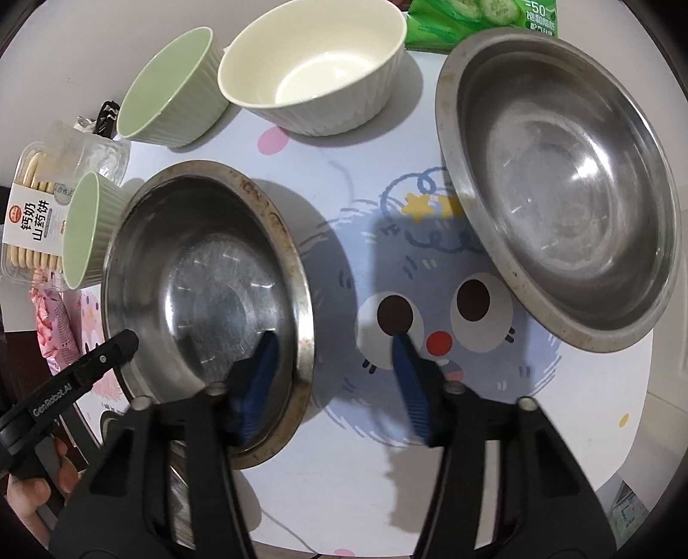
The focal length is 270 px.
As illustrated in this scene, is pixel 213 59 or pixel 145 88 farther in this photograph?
pixel 145 88

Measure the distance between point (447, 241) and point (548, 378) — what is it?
0.372ft

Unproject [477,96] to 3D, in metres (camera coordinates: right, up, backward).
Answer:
(0.077, 0.093, -0.102)

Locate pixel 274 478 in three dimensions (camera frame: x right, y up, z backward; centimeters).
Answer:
(-4.7, -16.8, -16.0)

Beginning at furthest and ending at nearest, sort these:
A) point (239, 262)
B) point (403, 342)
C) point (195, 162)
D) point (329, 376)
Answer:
1. point (239, 262)
2. point (329, 376)
3. point (195, 162)
4. point (403, 342)

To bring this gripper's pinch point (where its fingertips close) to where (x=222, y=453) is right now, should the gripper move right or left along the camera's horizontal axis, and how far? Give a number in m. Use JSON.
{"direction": "left", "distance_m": 0.029}

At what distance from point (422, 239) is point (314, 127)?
0.09 m

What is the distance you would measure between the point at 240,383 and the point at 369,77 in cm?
13.5

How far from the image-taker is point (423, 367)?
0.09 m

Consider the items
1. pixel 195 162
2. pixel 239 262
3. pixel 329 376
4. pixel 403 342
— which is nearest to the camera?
pixel 403 342

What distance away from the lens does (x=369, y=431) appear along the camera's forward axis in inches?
5.67

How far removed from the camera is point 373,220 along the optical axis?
150 millimetres

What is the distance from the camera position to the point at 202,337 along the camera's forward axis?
0.587 feet

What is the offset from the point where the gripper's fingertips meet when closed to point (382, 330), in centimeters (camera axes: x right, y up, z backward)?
(2.7, 0.2, -1.6)

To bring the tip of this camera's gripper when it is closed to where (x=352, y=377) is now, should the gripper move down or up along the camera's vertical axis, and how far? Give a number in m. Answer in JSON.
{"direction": "down", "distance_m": 0.028}

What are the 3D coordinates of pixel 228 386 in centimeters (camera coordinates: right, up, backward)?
(-3.5, -3.9, -7.7)

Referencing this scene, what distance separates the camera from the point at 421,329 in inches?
5.50

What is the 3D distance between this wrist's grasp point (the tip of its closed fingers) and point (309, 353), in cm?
2.9

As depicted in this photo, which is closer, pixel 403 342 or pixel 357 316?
pixel 403 342

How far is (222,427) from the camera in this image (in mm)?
64

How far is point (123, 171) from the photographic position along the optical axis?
0.23 m

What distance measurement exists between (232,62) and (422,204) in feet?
0.49

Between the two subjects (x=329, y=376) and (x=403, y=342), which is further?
(x=329, y=376)

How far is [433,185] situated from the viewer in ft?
0.46

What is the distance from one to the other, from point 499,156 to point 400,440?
188mm

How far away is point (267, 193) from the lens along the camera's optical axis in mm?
169

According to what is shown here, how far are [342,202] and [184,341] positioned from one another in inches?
6.35
